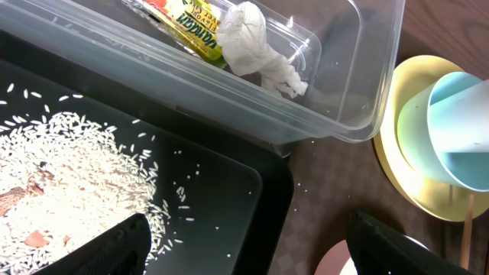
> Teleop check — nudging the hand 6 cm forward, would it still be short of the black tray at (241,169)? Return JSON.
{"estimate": true}
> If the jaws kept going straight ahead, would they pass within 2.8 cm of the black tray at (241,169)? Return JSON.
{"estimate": false}
